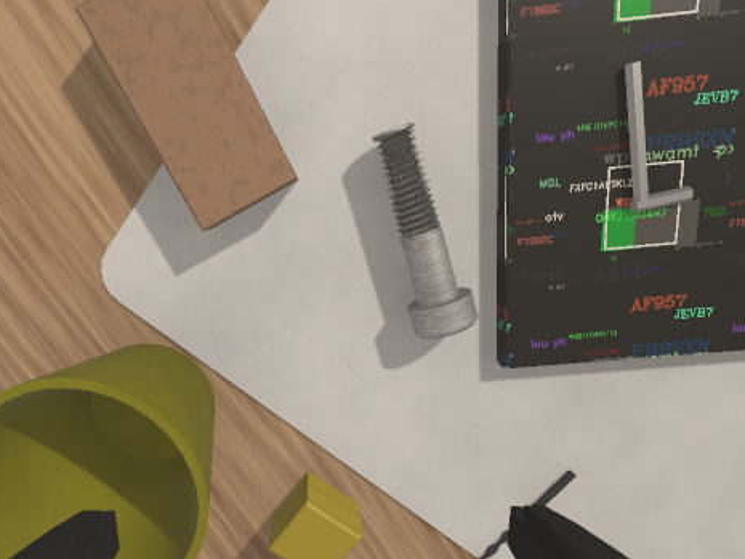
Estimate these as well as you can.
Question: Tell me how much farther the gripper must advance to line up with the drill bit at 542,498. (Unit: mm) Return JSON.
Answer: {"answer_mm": 120}

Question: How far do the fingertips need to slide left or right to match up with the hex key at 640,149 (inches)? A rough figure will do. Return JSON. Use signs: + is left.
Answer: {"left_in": -5}

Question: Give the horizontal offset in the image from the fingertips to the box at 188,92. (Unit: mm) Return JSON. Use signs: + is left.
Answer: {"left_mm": 41}

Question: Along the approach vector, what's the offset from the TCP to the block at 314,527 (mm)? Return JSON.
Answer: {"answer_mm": 99}

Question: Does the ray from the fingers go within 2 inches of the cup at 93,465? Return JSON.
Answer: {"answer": false}

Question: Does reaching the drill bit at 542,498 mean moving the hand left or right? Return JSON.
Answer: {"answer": "right"}

